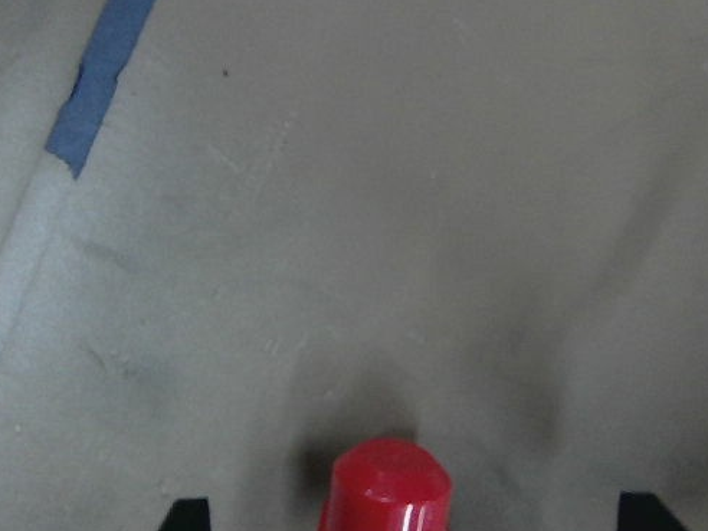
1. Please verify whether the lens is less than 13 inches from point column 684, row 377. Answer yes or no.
yes
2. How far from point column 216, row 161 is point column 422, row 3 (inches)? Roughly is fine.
2 inches
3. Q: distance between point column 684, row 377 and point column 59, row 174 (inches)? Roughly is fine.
6 inches
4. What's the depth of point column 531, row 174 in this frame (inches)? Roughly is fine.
6 inches
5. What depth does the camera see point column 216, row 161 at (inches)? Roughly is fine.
6 inches
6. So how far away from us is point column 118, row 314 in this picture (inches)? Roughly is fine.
6 inches
